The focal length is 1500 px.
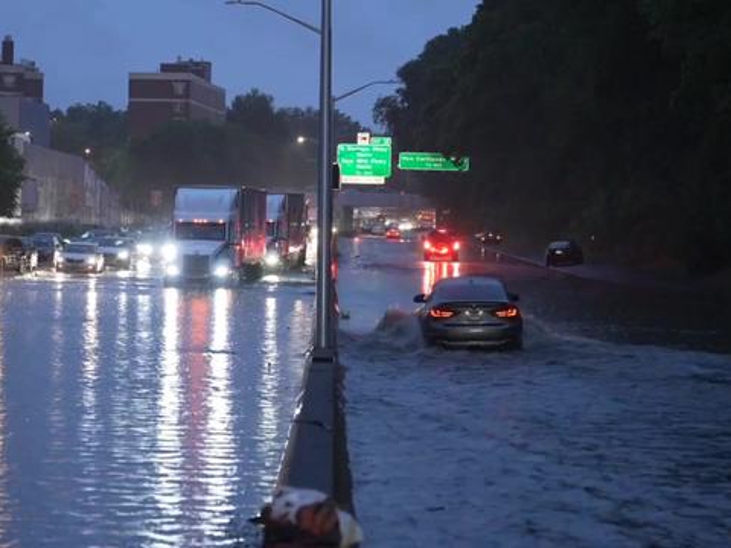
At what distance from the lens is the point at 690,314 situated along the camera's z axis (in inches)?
1619

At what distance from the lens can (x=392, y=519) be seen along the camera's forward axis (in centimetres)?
1123

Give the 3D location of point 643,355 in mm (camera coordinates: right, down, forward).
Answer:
(4950, 1451, 26744)

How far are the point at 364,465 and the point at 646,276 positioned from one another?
56010 millimetres

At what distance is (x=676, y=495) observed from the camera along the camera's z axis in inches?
492

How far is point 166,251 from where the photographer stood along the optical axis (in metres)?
54.5

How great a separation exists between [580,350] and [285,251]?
42.7 metres

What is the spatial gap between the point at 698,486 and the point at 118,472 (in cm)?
499

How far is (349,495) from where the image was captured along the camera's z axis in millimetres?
12195

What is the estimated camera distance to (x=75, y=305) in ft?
129

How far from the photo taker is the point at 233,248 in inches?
2143

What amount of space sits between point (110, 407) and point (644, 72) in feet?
158

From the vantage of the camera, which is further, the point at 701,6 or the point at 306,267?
the point at 306,267

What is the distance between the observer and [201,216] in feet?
179

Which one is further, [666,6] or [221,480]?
[666,6]

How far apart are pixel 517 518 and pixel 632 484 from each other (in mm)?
1975

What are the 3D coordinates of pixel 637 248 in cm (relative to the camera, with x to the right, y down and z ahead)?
(1420, -131, 7847)

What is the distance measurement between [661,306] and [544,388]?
80.8 feet

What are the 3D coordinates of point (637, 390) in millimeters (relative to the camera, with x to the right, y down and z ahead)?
(3865, 1657, 21352)

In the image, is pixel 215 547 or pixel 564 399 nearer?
pixel 215 547

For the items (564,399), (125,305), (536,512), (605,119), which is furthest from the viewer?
(605,119)

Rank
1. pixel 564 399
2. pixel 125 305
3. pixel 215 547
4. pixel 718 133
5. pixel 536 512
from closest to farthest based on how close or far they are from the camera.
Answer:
1. pixel 215 547
2. pixel 536 512
3. pixel 564 399
4. pixel 125 305
5. pixel 718 133

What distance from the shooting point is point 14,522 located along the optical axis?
34.0 ft
